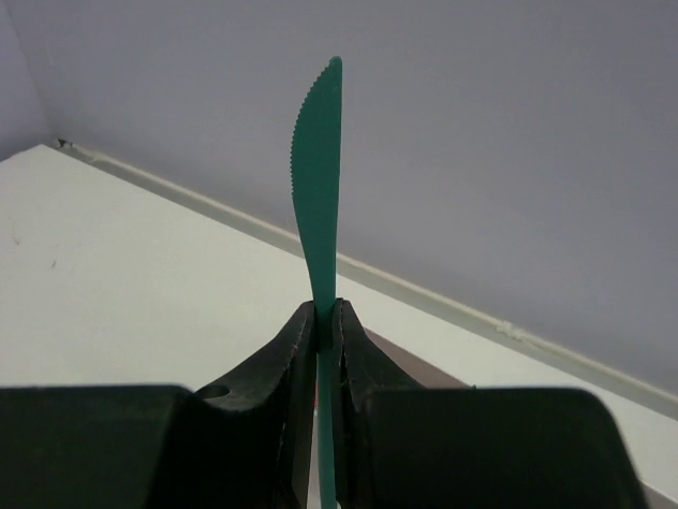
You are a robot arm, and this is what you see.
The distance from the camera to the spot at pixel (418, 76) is 12.8 in.
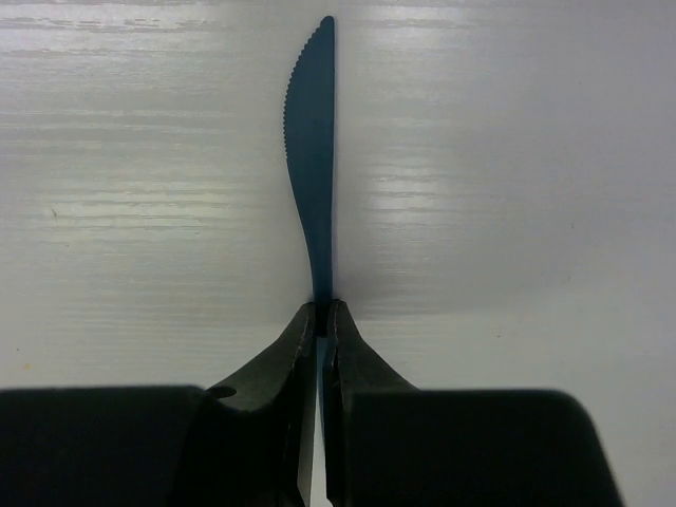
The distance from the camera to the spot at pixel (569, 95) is 4.8 in.
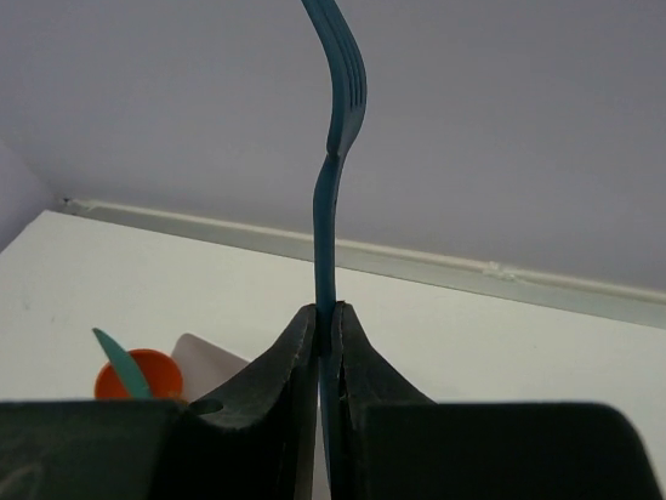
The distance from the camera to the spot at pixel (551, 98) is 10.8 in.
